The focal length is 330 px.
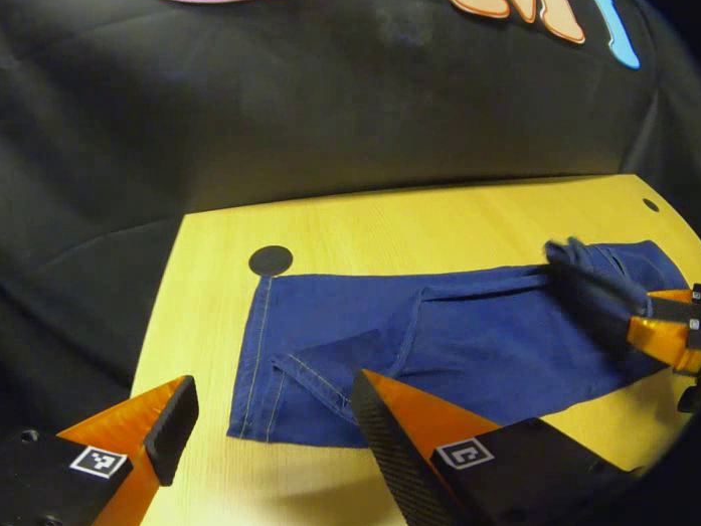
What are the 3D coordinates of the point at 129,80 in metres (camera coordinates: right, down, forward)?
(-0.237, -0.239, 0.245)

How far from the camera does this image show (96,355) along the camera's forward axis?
503 mm

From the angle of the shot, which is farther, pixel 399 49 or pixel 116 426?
pixel 399 49

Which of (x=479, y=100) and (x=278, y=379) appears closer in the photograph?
(x=278, y=379)

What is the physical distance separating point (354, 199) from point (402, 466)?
1.403 feet

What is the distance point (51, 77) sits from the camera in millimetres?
189

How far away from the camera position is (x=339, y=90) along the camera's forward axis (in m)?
0.336

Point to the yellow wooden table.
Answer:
(250,501)

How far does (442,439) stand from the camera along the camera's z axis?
91 millimetres

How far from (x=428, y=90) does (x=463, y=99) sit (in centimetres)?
5.7

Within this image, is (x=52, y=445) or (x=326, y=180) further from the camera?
(x=326, y=180)

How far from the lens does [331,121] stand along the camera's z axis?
0.369 metres

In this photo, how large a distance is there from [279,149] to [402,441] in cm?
39.0

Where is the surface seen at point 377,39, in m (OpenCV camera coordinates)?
(0.052, -0.287, 0.289)

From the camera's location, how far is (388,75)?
0.332 meters

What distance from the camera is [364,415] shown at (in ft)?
0.433

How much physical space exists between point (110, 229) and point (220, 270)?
0.227 m

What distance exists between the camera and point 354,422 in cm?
22.2
